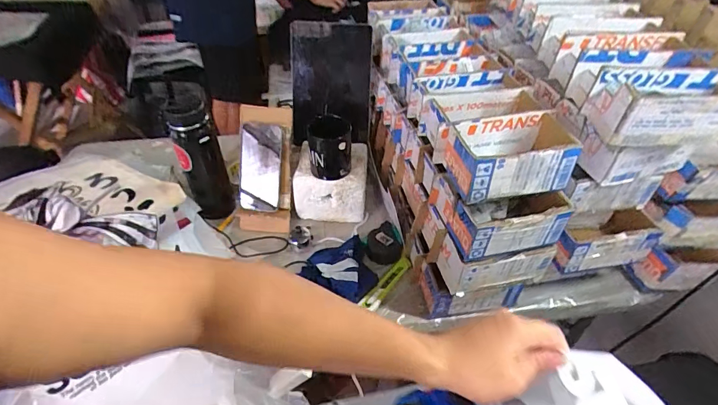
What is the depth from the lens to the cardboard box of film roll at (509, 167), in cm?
59.1
